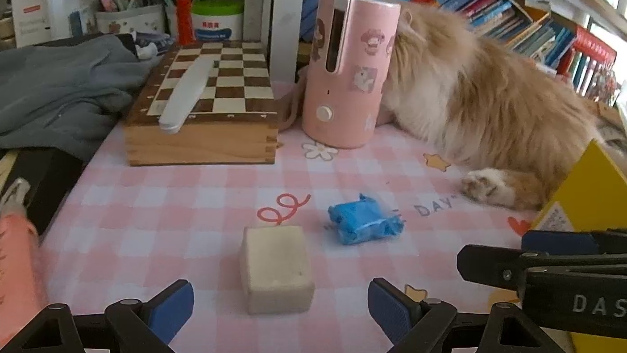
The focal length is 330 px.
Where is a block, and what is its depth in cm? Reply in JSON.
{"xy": [276, 268], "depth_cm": 19.8}
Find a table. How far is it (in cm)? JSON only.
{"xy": [201, 208], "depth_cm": 26.6}
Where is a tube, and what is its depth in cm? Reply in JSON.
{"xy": [11, 275], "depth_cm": 15.3}
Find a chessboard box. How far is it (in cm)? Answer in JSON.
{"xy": [209, 105], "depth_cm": 30.3}
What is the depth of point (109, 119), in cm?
34.0
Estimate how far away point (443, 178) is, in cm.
33.1
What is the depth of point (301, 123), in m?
0.384
